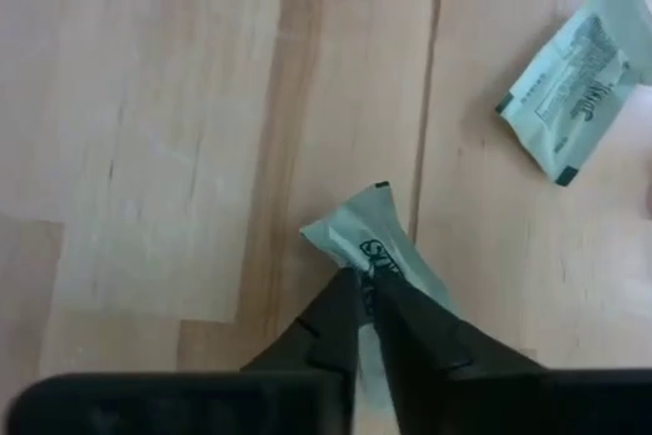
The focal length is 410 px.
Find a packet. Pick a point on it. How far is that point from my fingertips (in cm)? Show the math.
Where the fingertips would meet: at (375, 290), depth ~ 10.9 cm
Packet: at (608, 54), depth ~ 11.6 cm
Forward = object depth - fingertip depth = 11.6 - 10.9 = 0.7 cm
Right of the fingertips ~ 6.8 cm
Down from the fingertips ~ -6.7 cm
Straight-line distance = sqrt(forward**2 + right**2 + down**2) = sqrt(0.7**2 + 6.8**2 + (-6.7)**2) = 9.6 cm
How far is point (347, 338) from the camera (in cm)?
6.9
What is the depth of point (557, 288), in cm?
11.5
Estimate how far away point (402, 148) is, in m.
0.108
